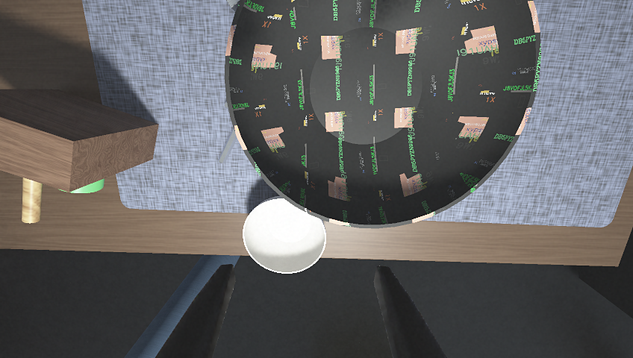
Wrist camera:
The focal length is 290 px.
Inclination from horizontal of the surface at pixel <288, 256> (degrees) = 57
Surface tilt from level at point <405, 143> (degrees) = 37
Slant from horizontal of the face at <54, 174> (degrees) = 0
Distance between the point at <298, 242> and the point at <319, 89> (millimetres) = 195
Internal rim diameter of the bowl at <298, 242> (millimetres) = 95
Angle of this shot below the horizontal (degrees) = 72
